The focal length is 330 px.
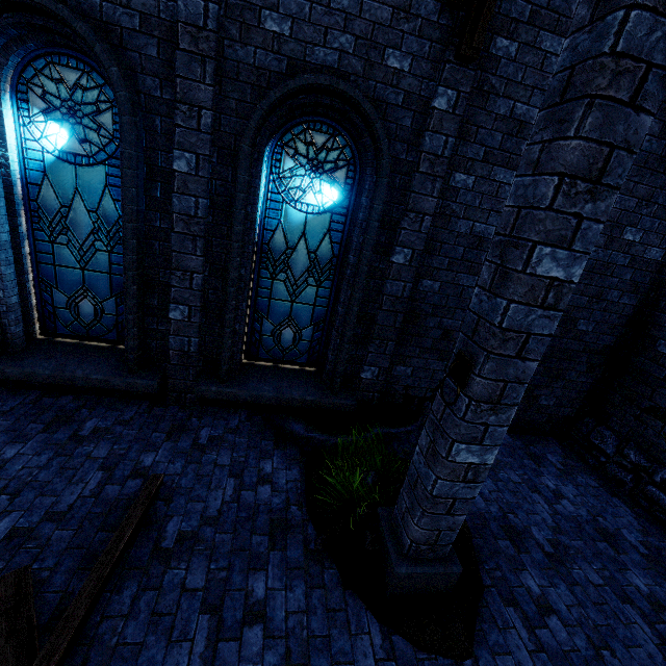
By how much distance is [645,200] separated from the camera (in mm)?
5023

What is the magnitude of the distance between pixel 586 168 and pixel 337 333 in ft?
12.0

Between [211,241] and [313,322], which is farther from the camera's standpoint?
[313,322]

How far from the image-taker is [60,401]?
16.0ft

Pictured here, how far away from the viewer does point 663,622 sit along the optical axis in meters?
3.62

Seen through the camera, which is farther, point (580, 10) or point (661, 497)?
point (661, 497)

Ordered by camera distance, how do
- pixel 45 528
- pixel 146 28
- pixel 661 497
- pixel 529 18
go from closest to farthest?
pixel 45 528 < pixel 146 28 < pixel 529 18 < pixel 661 497

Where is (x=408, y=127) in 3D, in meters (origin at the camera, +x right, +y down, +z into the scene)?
(0.96, -2.62, 4.25)

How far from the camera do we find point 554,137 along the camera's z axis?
2031 mm

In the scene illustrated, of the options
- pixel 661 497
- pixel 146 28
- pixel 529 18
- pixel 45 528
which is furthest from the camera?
pixel 661 497

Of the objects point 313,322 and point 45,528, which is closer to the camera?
point 45,528

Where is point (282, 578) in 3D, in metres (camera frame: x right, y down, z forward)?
(-0.49, 2.40, 3.26)

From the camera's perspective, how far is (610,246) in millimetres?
5246

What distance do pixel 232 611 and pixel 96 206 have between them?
4999 mm

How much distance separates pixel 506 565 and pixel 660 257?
539cm

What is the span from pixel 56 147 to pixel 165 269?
1922 millimetres

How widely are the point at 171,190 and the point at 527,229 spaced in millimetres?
4021

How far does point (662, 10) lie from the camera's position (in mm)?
1699

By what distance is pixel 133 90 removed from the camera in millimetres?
3730

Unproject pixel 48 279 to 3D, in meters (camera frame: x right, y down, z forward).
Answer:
(-4.07, -0.77, 4.76)

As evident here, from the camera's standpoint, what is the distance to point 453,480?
282cm

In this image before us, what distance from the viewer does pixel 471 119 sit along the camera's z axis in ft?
14.1

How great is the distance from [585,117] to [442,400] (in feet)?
6.73
